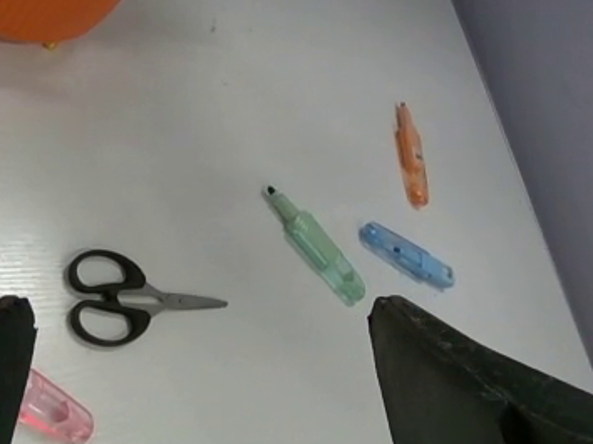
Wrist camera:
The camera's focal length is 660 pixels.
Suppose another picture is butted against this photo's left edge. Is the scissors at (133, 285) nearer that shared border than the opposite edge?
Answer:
yes
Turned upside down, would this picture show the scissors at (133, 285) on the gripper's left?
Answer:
no
